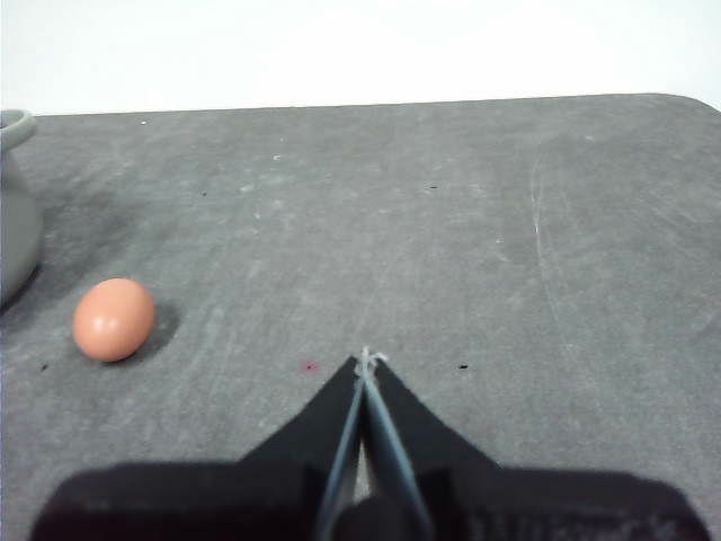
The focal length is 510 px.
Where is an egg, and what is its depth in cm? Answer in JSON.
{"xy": [114, 316], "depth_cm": 28.7}
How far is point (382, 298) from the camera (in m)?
0.345
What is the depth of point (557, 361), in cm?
29.0
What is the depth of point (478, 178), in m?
0.499
